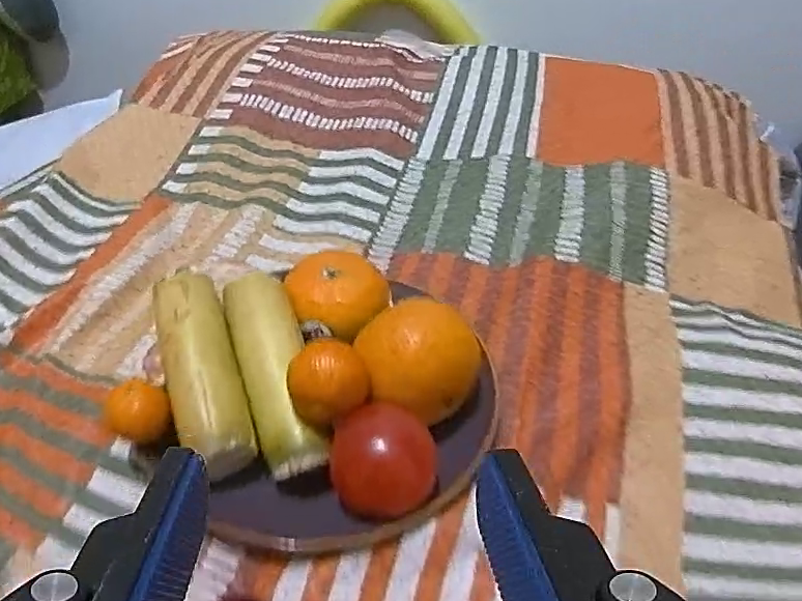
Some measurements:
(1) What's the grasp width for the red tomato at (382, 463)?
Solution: 0.045 metres wide.
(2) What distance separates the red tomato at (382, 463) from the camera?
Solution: Its depth is about 0.262 metres.
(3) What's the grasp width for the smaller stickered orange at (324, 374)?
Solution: About 0.035 metres.
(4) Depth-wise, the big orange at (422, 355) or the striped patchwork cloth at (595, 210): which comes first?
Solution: The big orange, it seems.
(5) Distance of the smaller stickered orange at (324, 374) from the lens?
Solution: Its depth is about 0.274 metres.
